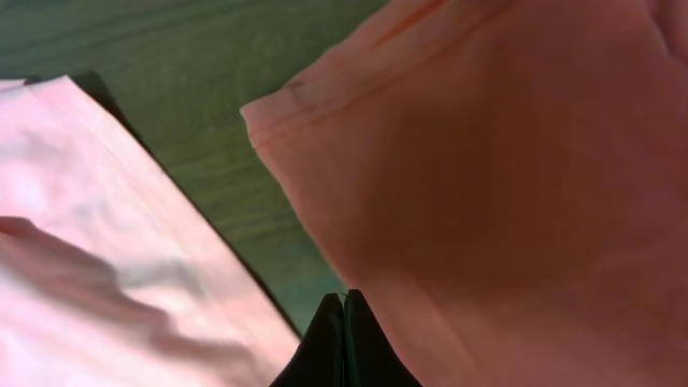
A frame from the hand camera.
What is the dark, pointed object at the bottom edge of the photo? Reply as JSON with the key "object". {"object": "gripper"}
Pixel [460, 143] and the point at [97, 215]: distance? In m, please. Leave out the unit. 0.178
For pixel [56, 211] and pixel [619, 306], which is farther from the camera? pixel [56, 211]
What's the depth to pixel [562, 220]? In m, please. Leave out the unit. 0.135
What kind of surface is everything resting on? A dark, wood-like surface
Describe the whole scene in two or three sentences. Two pieces of fabric lie on a dark, greenish-brown surface with a wood-like grain. The one on the right is salmon or orange-red, and the one on the left is pale pink. The dark, pointed tips of a gripper show at the bottom edge.
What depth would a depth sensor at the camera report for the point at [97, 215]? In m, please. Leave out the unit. 0.174
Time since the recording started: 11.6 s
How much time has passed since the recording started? 11.6 s
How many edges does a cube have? 12 edges
